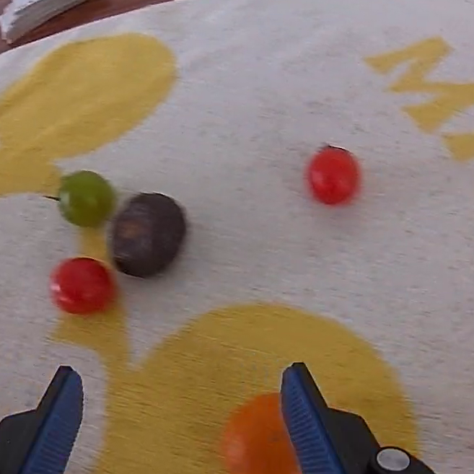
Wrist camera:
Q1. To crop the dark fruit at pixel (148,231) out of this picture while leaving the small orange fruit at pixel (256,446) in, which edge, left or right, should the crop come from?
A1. Left.

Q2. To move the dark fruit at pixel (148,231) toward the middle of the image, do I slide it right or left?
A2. Right.

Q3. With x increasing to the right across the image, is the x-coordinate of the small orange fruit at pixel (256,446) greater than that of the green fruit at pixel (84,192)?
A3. Yes.

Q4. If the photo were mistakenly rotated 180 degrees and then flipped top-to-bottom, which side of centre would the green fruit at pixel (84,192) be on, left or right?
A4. Right.

